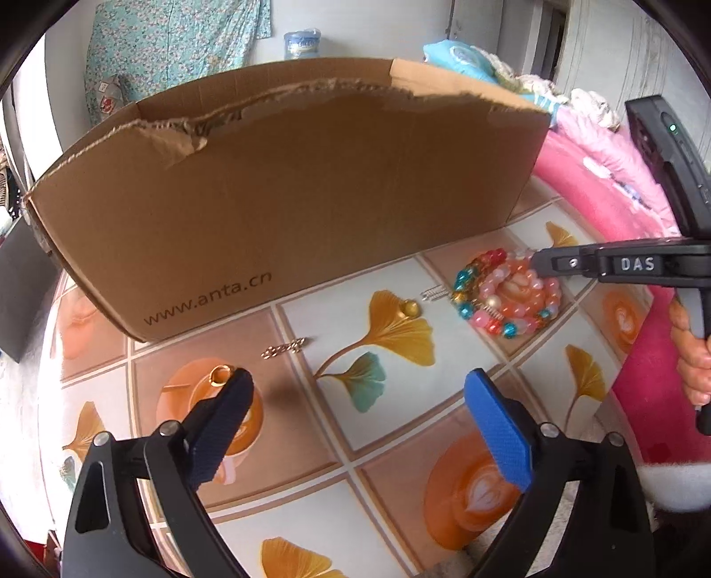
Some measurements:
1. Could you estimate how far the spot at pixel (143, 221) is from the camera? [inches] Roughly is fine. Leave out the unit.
3
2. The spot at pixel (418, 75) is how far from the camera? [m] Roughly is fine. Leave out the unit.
0.22
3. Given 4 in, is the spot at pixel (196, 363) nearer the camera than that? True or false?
false
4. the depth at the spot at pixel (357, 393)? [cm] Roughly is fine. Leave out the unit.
12
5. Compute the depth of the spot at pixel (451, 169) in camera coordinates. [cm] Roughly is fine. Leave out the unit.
13
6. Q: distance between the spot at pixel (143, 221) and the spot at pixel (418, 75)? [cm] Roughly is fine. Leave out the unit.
29
